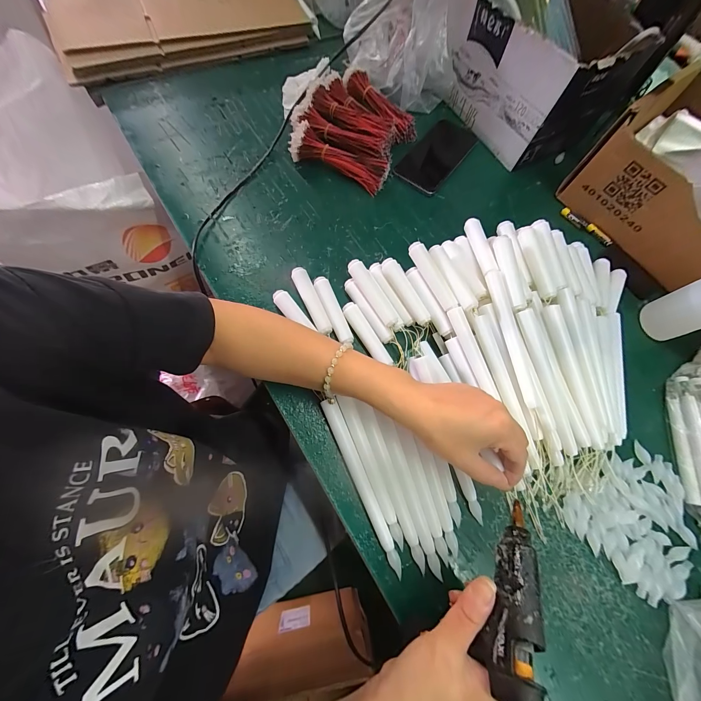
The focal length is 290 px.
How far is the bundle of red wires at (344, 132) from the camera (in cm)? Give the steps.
Opposite edges: (292, 109), (388, 174)
Physical size ≈ 18.1 cm
Size in the image = sqrt((388 - 292)^2 + (174 - 109)^2) = 116 px
Distance from the camera = focal length * physical size / size in the image = 290 * 18.1 / 116 = 45.2 cm
